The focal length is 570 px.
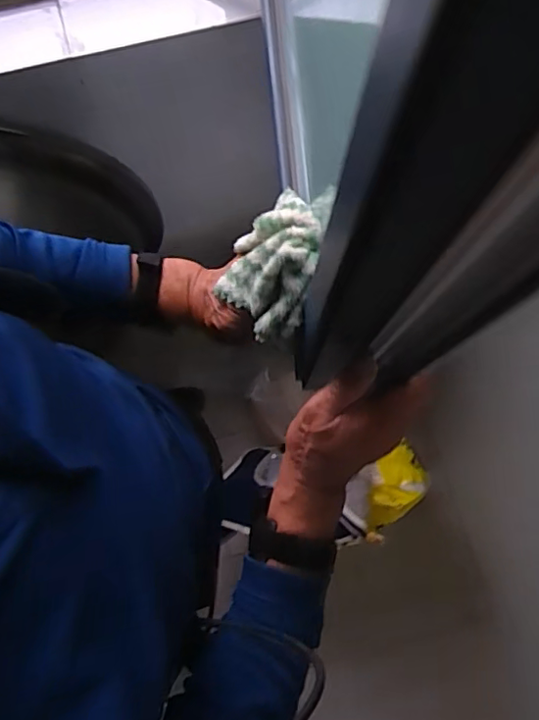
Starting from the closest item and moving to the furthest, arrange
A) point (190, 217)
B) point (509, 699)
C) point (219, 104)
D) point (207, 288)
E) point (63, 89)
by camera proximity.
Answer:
point (207, 288) → point (63, 89) → point (219, 104) → point (190, 217) → point (509, 699)

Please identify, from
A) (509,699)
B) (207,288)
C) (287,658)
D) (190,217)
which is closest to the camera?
(287,658)

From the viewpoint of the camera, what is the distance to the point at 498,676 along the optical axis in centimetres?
128.9

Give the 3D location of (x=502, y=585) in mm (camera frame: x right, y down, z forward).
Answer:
(590, 571, 1434)

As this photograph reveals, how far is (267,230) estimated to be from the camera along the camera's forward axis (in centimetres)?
45.6

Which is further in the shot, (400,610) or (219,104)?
(400,610)

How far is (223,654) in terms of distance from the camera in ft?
1.44

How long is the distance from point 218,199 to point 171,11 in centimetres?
30.9

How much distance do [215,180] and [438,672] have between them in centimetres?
121.9

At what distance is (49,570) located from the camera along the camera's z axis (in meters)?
0.24

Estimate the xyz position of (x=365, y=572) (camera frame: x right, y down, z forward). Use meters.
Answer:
(0.268, 0.594, 1.582)

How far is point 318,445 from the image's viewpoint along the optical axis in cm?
43.9

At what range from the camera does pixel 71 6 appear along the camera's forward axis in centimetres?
73.4

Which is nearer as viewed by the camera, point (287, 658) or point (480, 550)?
point (287, 658)

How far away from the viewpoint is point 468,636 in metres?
1.39

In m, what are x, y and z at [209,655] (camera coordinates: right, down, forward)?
(-0.047, 0.230, 0.440)

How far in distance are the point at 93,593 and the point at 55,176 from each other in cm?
75.9

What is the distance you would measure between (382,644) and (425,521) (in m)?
0.36

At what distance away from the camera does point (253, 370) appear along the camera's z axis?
1390 mm

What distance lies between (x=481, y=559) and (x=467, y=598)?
113 mm

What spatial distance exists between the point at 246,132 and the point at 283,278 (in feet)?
1.75

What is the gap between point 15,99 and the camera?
2.439ft

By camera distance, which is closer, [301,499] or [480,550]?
[301,499]
